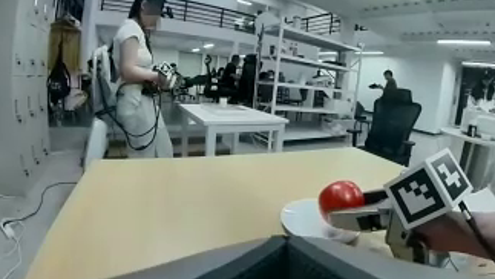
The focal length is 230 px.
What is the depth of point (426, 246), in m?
0.26
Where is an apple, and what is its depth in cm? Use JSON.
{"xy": [342, 195], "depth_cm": 35.9}
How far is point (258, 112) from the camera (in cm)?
182.9
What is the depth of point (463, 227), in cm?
22.2
